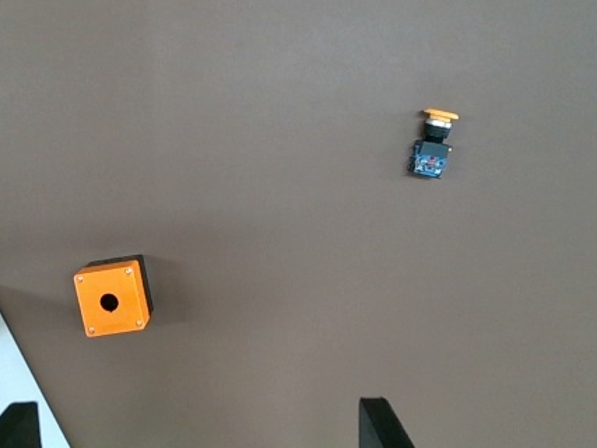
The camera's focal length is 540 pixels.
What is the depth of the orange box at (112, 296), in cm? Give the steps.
Actual size ≈ 8.3 cm
Opposite edges: (78, 302), (149, 291)
Size in pixels = √((149 - 78)² + (302 - 291)²) = 72 px
Depth = focal length × actual size / size in pixels = 540 × 8.3 / 72 = 62.2 cm
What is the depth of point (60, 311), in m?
0.70
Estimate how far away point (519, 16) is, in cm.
62.3
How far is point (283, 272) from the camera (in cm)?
68.5
